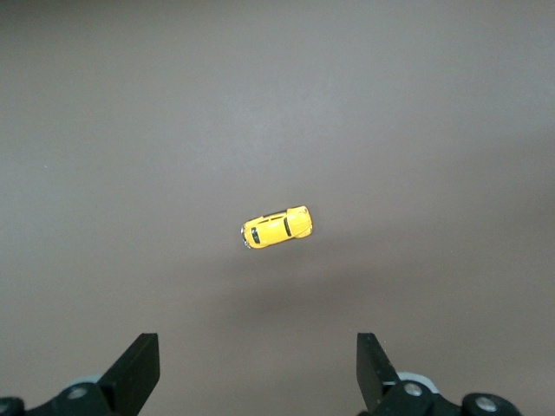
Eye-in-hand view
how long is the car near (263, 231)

It's about 10.8 cm long.

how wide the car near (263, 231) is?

4.5 cm or so.

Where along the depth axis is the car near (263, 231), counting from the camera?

I'd estimate 50.4 cm.

